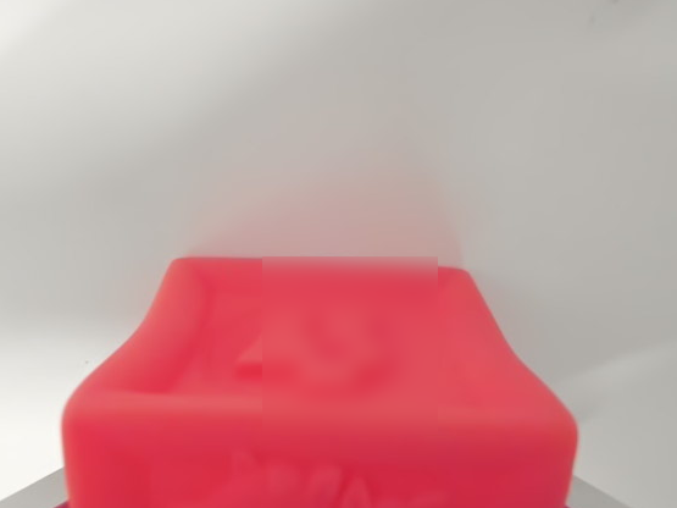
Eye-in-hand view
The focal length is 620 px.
depth of point (23, 333)
In inches, please. Format: JSON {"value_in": 4.4}
Camera-to-point (204, 366) range? In inches, please. Format: JSON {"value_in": 3.0}
I need to know: is point (479, 143) over 2.4 inches from the camera? Format: JSON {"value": true}
Depth to point (138, 153), please. In inches, please. Format: JSON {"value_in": 4.1}
Quick sanity check: point (29, 468) more than 9 inches out from the camera? Format: JSON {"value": false}
the depth at point (43, 428)? In inches, please. Format: JSON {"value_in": 4.7}
